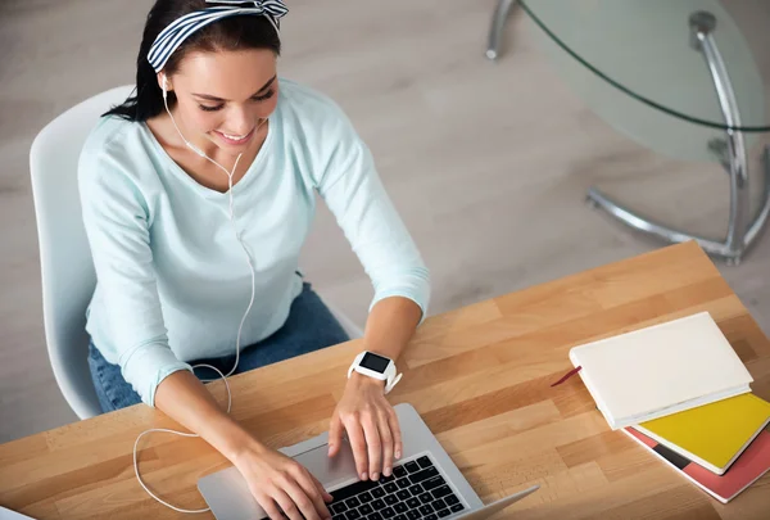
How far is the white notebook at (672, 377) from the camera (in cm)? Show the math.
Opposite edges: (587, 390), (733, 348)
True span ≈ 21.8 cm
Span in the image = sqrt((733 - 587)^2 + (390 - 348)^2) = 152 px
Focal length ≈ 1890 px
Depth = focal length * true span / span in the image = 1890 * 21.8 / 152 = 271.1 cm
